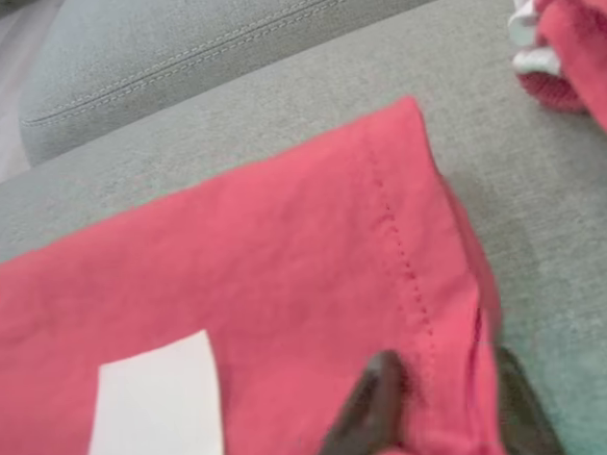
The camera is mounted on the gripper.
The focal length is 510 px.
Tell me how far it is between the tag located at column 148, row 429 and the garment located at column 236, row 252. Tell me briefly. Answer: Just about 1.6 inches.
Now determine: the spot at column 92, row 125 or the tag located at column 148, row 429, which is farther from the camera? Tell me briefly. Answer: I'd go with the spot at column 92, row 125.
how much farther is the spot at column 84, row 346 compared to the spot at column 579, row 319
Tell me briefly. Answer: 1.2 inches more distance.
